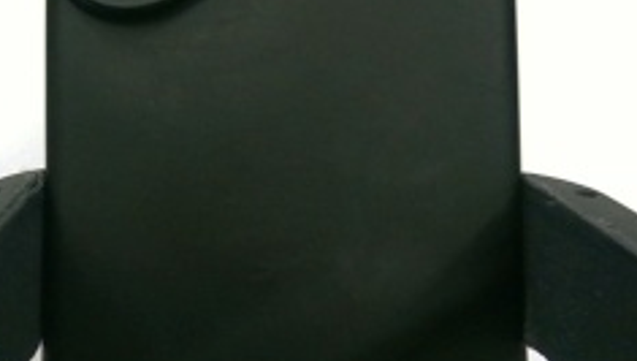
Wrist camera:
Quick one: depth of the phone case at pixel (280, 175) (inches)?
around 3.4 in
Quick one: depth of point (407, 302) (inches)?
around 3.5 in
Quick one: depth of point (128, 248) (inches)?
around 3.4 in
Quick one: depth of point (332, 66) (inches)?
around 3.4 in
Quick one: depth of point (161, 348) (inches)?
around 3.4 in
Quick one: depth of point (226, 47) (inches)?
around 3.4 in
